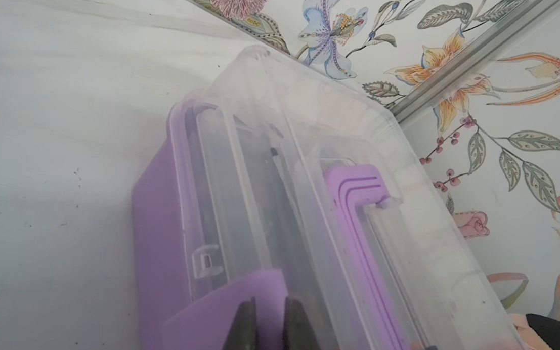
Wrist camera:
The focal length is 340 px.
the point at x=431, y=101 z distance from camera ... 72.2 cm
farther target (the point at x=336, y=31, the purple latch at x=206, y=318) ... the point at x=336, y=31
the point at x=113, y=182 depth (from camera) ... 21.5 cm
